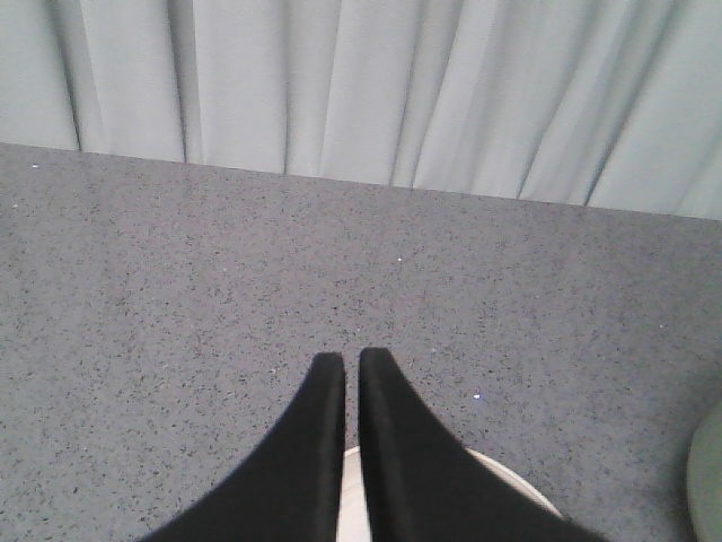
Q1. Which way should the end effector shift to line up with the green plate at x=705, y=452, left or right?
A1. right

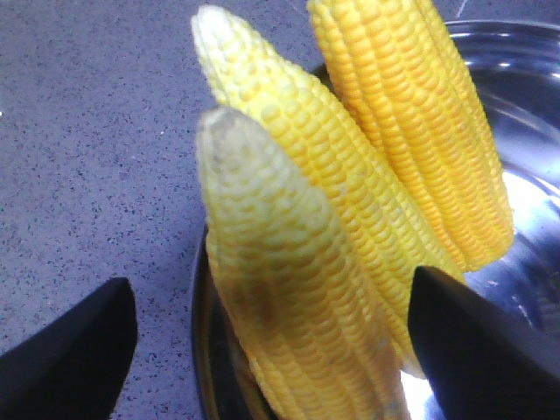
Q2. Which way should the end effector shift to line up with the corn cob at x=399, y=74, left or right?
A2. right

